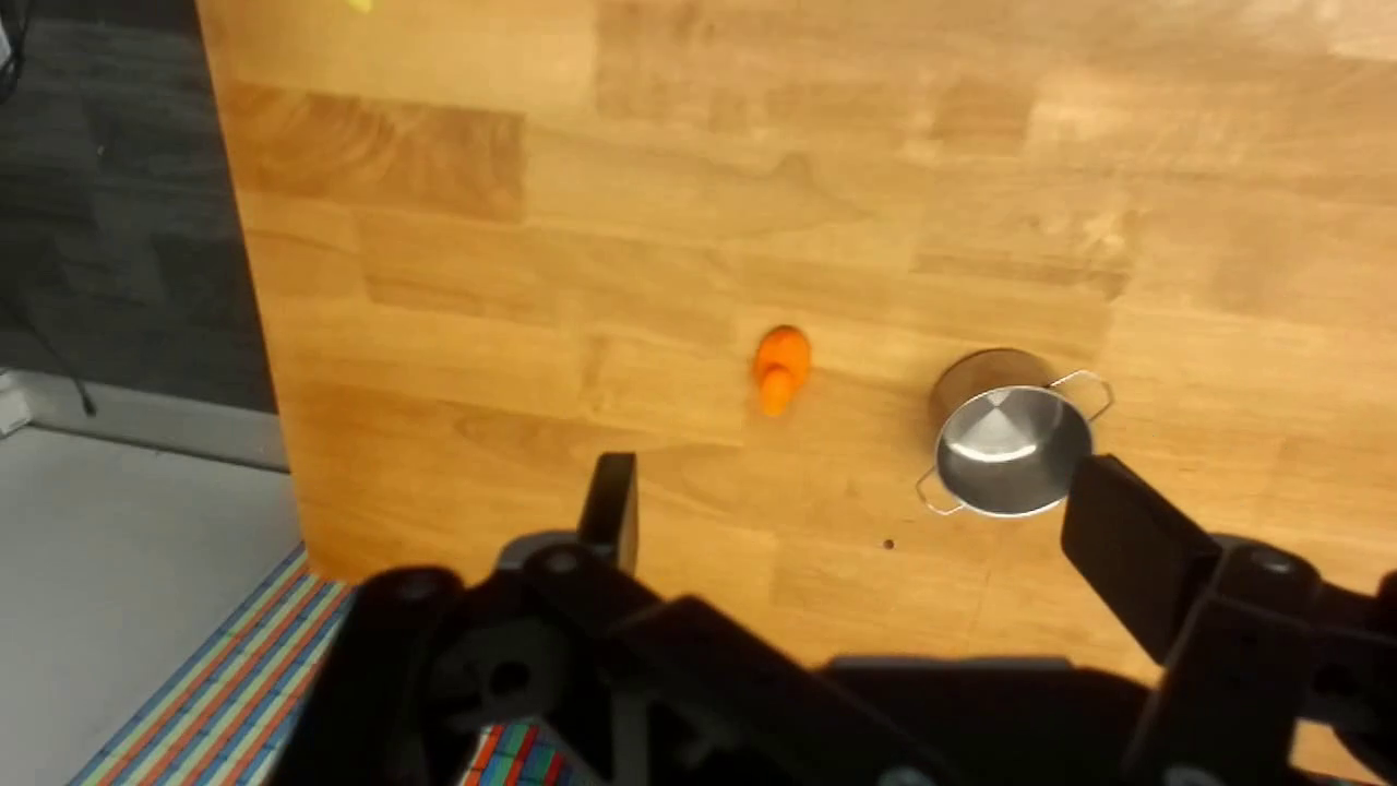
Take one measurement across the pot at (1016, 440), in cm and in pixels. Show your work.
True size ≈ 11.0 cm
Opposite edges: (1002, 517), (1030, 353)
Size in the image = √((1030 - 1002)² + (517 - 353)²) = 166 px
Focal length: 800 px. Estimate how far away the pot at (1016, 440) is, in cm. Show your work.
Depth = focal length · true size / size in the image = 800 · 11.0 / 166 = 53.0 cm
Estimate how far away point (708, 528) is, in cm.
65.1
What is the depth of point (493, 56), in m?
0.518
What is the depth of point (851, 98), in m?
0.489
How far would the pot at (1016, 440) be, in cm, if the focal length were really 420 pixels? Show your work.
Depth = focal length · true size / size in the image = 420 · 11.0 / 166 = 27.8 cm
